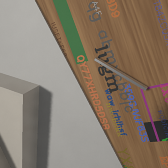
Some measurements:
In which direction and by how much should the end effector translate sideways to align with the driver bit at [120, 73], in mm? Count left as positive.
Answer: -24
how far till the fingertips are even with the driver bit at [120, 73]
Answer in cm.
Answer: 8.4
